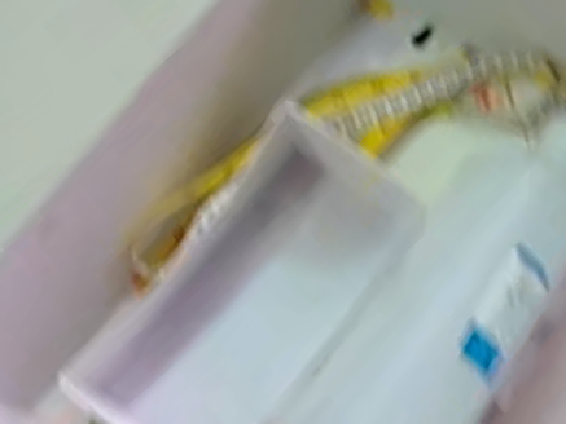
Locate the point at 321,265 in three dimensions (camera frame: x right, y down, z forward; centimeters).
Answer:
(2.3, 3.0, 49.3)

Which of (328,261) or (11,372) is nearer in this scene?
(11,372)

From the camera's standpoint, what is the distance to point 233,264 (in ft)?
1.62

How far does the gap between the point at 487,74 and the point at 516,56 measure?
21 millimetres

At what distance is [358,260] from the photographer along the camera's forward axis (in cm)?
49.2

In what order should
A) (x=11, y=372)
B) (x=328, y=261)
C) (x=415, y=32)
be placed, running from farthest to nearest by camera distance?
(x=415, y=32), (x=328, y=261), (x=11, y=372)

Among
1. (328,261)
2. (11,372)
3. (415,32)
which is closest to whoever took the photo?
(11,372)

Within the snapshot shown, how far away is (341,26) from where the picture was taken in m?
0.61

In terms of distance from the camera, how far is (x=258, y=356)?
487mm

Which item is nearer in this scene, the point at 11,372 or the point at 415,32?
the point at 11,372

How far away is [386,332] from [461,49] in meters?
0.23

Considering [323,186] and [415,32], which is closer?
[323,186]

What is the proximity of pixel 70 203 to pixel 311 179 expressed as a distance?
0.422ft

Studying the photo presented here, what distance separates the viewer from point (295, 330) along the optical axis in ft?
1.61

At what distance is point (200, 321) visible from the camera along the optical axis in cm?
48.6

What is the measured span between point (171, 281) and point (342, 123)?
0.13 m

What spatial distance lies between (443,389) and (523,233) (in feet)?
0.28

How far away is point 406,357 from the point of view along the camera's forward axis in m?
0.40

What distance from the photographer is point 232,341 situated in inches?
19.17

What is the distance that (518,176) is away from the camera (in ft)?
1.40

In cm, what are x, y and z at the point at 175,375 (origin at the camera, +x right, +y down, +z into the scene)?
(-5.6, 8.8, 47.7)

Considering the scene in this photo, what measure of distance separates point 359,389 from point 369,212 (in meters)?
0.13

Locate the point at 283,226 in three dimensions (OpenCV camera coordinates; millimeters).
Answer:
(1, 9, 496)
